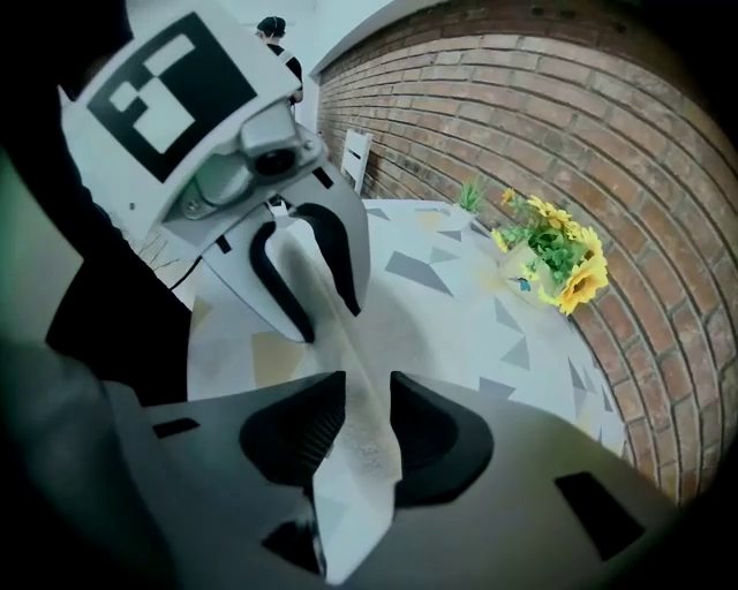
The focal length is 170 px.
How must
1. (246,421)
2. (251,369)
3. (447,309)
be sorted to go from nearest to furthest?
1. (246,421)
2. (251,369)
3. (447,309)

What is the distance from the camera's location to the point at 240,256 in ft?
0.280

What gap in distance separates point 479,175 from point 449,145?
149 mm

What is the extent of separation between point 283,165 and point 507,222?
0.479 metres

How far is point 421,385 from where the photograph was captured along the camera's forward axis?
80 mm

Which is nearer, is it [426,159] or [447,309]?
[447,309]

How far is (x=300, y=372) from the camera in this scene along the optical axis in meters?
0.142

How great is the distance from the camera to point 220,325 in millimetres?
150

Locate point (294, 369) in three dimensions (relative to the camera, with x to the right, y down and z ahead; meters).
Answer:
(-0.070, 0.071, 0.143)

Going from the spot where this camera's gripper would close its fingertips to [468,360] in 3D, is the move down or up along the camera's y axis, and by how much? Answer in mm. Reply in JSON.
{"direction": "down", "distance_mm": 26}

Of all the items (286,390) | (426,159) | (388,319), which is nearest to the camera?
(286,390)

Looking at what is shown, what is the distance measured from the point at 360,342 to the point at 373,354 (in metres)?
0.017

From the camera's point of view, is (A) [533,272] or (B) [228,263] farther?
(A) [533,272]

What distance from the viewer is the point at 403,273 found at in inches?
9.66

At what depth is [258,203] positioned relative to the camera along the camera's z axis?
0.079m

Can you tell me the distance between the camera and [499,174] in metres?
0.322

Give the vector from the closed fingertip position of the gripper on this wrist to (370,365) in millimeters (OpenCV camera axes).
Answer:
(6, 18, 52)

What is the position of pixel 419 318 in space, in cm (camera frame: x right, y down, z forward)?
(5.7, 3.3, 20.2)

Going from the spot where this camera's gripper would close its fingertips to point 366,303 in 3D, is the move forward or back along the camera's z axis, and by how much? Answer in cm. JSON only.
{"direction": "forward", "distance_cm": 9.7}

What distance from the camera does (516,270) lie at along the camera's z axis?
253 millimetres

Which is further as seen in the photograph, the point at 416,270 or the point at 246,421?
the point at 416,270

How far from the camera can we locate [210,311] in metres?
0.155

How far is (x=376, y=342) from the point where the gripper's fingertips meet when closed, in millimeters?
69

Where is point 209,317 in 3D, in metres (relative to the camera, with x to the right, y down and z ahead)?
(-0.179, 0.029, 0.151)

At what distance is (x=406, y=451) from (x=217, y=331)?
198 mm

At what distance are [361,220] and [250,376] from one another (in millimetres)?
162

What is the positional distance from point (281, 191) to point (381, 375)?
163 millimetres
